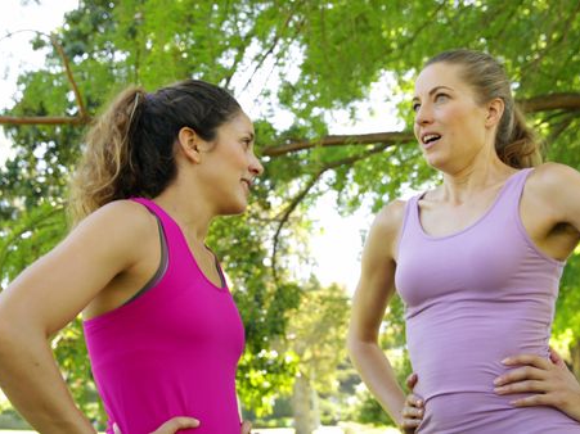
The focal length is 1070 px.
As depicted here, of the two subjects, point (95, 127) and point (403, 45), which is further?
point (403, 45)

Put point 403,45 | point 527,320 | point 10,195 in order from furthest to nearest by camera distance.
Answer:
point 10,195 → point 403,45 → point 527,320

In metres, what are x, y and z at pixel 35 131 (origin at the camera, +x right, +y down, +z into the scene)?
(-2.60, -0.87, 10.80)

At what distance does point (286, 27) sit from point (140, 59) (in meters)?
0.82

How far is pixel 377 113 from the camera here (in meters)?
7.65

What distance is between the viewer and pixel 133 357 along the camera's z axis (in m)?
2.14

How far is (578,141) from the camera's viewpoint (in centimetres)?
789

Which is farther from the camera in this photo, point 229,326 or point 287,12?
point 287,12

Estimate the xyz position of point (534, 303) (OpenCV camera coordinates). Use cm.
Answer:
(61, 22, 269)

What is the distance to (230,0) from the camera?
5.72m

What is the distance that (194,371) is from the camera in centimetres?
219

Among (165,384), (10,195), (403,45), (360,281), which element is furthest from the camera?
(10,195)

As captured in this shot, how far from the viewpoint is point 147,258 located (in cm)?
214

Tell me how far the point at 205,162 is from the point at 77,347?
16.3ft

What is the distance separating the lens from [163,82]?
211 inches

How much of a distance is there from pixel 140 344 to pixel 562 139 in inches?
240

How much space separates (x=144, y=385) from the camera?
7.09ft

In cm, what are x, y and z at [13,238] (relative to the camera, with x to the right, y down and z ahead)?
(-159, 12, 608)

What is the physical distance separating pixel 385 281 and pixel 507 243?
0.67 m

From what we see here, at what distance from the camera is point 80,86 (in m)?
6.06

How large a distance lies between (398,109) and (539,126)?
4.08 ft

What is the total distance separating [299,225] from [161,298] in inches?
253

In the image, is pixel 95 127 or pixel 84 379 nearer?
pixel 95 127
